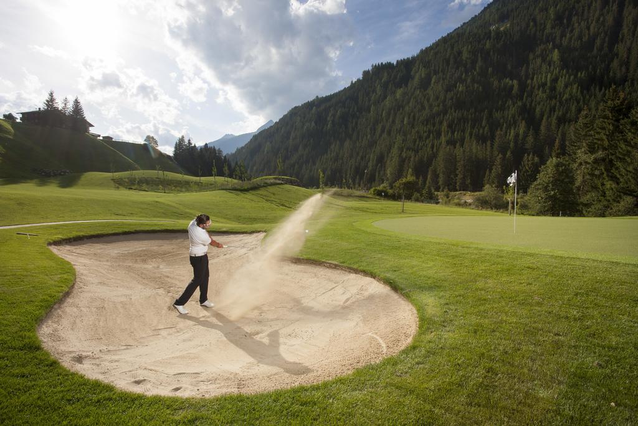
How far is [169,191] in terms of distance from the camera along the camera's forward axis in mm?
79188

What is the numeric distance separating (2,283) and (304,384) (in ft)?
31.5

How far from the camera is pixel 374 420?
3.95 m

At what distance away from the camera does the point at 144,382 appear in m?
5.21

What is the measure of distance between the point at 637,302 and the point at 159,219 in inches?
1556

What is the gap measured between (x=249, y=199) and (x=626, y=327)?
62.1m

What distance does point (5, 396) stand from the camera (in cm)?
416

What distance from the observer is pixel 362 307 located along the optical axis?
30.0 feet

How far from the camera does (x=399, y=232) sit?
18484 mm

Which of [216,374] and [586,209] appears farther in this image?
[586,209]

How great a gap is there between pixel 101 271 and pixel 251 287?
6.99 m

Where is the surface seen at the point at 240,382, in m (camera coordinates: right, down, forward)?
(-1.48, 3.18, 5.26)

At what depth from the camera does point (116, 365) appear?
19.1 feet

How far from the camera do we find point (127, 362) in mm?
6008

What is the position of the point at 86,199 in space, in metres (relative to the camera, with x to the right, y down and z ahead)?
(-29.87, -1.68, 35.88)

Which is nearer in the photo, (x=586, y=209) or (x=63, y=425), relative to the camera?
(x=63, y=425)

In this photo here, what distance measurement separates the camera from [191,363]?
20.1 ft

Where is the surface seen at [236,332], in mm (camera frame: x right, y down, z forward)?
(-2336, 3368, 7910)

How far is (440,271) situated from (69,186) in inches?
3584

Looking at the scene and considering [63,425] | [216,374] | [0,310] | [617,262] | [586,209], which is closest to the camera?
[63,425]

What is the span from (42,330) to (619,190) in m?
78.8

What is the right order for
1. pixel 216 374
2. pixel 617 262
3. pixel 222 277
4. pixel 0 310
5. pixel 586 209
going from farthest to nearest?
pixel 586 209, pixel 222 277, pixel 617 262, pixel 0 310, pixel 216 374
